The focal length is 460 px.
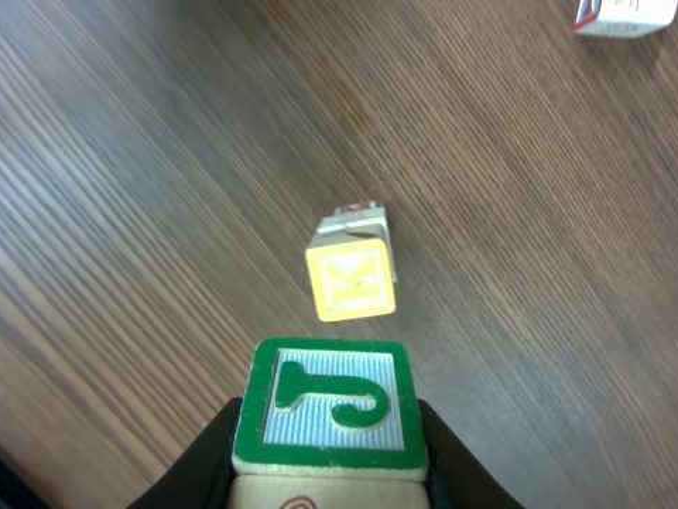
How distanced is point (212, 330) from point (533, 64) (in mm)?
235

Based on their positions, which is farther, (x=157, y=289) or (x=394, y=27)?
(x=157, y=289)

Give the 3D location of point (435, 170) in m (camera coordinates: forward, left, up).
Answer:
(0.249, -0.052, 0.045)

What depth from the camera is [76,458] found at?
32.4cm

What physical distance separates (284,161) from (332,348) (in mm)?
181

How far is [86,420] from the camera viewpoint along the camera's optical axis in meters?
0.314

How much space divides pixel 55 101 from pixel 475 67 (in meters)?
0.233

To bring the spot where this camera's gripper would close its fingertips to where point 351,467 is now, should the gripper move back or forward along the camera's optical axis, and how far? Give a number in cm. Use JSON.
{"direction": "back", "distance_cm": 2.5}

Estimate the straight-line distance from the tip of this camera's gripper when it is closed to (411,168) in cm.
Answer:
18.0

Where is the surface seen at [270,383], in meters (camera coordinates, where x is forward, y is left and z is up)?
(0.083, 0.012, -0.023)

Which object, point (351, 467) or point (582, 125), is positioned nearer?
point (351, 467)

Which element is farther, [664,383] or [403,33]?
[664,383]

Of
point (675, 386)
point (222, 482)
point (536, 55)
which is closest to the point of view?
point (222, 482)

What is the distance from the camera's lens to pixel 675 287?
25.4 centimetres

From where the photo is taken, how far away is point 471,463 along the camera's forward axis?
6.7 cm

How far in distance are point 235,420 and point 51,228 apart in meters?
0.259

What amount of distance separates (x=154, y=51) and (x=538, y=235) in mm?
233

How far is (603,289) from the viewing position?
0.846 ft

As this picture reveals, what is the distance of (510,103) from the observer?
23.7 cm

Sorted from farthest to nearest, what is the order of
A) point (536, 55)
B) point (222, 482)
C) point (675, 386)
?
point (675, 386), point (536, 55), point (222, 482)

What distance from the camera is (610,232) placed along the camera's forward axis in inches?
9.83

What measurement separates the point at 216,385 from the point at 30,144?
0.607 feet

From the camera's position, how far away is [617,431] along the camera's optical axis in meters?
0.280

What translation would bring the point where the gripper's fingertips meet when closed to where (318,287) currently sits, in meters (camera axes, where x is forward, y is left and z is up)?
(0.083, 0.006, 0.022)

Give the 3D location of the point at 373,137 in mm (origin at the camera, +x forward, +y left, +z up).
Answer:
(247, -19, 63)

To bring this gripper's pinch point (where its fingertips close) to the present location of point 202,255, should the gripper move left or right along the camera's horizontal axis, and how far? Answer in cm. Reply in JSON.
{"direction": "left", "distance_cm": 8.0}

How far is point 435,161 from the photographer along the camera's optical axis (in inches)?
9.76
